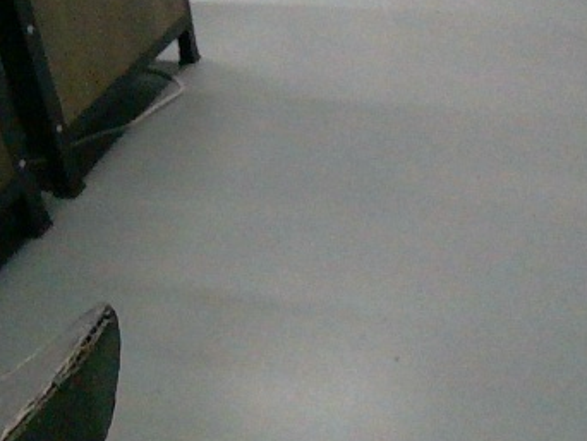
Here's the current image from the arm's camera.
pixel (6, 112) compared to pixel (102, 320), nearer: pixel (102, 320)
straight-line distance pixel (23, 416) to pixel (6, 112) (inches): 46
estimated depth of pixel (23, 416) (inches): 3
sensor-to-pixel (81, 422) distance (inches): 4
